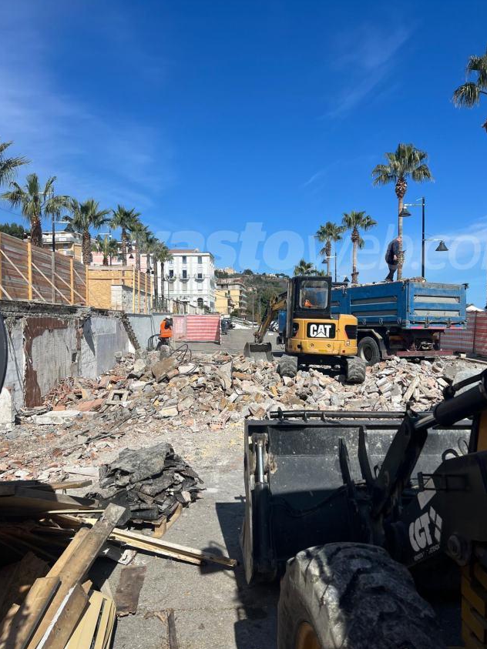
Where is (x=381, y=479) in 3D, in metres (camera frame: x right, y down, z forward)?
(0.83, 0.93, 2.83)

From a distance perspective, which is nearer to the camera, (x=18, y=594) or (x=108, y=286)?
(x=18, y=594)

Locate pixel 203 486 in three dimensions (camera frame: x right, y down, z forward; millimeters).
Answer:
(-542, 2215, 6460)

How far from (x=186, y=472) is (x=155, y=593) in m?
2.04

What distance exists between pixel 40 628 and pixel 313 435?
2.48 m

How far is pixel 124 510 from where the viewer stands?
414 cm

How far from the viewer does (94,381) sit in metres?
14.5

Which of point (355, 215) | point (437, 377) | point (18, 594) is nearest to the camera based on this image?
point (18, 594)

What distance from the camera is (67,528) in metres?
4.16

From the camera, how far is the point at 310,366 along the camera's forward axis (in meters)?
14.9

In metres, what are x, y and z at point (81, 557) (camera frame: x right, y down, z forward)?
(-1.16, 1.67, 3.38)

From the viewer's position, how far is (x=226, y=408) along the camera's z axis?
10.3 metres

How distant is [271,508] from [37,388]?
966 centimetres

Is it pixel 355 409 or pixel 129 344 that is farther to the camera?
pixel 129 344

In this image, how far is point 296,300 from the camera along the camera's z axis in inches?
525

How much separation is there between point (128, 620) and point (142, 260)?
3008 inches

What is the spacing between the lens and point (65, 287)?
16857mm

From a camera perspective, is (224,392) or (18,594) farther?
(224,392)

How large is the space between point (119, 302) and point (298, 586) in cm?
2270

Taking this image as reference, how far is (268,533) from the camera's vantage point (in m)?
3.52

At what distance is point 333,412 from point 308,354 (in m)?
9.00

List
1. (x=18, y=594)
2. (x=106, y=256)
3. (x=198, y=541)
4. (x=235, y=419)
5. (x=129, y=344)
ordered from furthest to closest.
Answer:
(x=106, y=256), (x=129, y=344), (x=235, y=419), (x=198, y=541), (x=18, y=594)

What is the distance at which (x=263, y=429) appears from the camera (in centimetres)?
427
